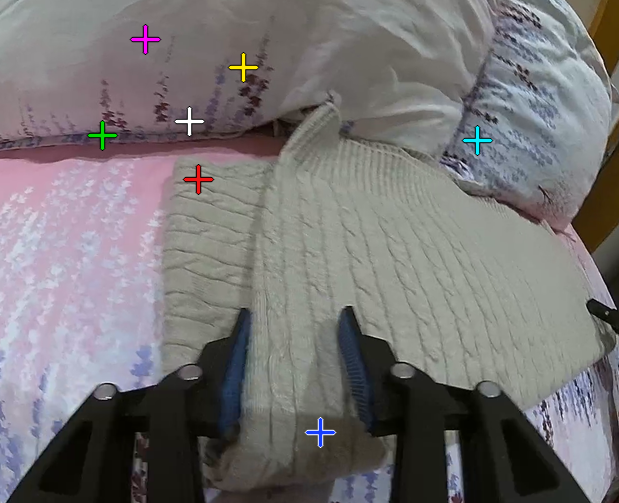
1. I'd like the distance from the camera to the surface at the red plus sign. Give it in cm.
16.1 cm
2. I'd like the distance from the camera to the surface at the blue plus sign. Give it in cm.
9.4 cm
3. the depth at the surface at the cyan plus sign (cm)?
29.0 cm
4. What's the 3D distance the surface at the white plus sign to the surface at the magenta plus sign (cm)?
7.5 cm
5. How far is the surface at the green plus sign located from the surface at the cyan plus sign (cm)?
37.9 cm
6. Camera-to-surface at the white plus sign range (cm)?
18.7 cm
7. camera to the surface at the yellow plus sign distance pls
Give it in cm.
16.0 cm
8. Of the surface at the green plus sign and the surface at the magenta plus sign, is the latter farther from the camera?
No
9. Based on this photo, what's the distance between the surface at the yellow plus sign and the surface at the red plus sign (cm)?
8.0 cm
